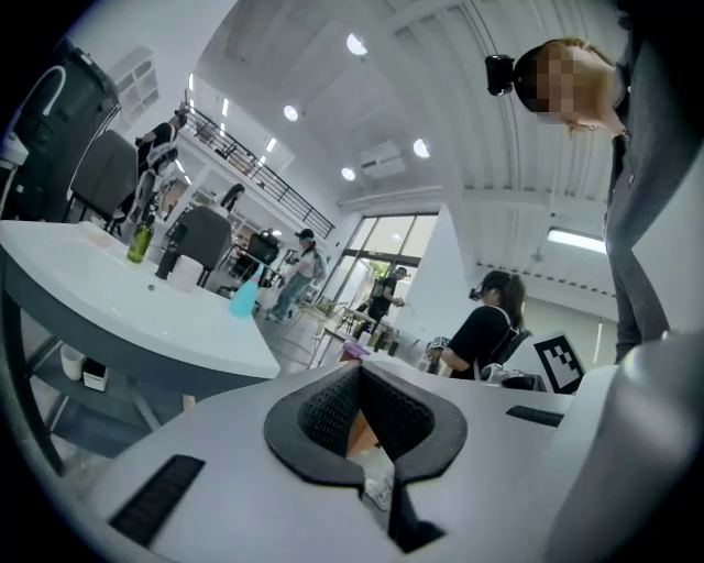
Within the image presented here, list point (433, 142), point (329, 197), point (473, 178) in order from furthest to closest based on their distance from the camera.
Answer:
point (329, 197)
point (473, 178)
point (433, 142)

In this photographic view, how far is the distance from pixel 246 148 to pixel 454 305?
7782 millimetres

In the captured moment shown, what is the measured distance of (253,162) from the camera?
15.273 ft

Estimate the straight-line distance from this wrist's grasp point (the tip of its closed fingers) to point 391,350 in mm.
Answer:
1374

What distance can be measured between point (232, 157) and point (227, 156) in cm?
21.4

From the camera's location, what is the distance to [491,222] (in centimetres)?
189.5

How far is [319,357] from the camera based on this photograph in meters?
1.764

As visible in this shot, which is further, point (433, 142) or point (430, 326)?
point (430, 326)

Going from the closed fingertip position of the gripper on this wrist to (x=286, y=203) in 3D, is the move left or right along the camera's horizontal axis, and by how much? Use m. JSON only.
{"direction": "left", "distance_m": 2.656}

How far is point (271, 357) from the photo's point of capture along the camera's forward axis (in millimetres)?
366

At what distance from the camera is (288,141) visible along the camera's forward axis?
5008mm

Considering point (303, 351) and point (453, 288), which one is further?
point (453, 288)

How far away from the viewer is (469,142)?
1.158 m

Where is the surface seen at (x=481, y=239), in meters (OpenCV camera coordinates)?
(2.052, -0.665, 2.305)

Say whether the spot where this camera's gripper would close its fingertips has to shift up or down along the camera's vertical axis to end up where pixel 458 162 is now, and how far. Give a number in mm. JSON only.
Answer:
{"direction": "up", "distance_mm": 1322}

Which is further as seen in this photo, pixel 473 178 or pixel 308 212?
pixel 308 212

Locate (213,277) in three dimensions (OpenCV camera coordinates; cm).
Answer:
(-239.2, -3.5, 231.1)

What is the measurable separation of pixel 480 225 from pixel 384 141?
13.369 feet

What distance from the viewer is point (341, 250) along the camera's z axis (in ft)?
21.256

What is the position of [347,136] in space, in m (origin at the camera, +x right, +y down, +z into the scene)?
(-0.283, -4.685, 4.450)

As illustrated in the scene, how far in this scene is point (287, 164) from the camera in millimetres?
5369

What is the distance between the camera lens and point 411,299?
11.915ft

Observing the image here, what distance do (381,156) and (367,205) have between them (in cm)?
210.7

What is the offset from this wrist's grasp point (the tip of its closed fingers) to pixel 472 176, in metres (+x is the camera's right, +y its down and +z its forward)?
(1.333, -1.243, 1.387)

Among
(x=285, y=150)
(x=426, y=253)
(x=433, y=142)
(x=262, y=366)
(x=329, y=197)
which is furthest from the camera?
(x=329, y=197)

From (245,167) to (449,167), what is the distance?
6423 millimetres

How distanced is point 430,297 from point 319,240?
5.042 m
